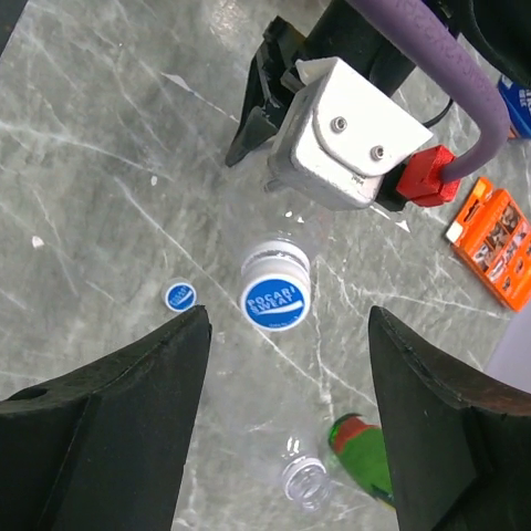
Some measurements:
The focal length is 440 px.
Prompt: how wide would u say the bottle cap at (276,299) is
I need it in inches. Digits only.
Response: 1.1

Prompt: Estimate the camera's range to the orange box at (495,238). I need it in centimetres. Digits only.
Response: 57.8

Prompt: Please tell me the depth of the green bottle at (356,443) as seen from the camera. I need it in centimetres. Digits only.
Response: 52.2

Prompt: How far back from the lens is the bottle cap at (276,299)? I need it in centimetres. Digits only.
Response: 18.1

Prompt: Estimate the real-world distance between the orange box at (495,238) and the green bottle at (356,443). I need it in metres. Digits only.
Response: 0.320

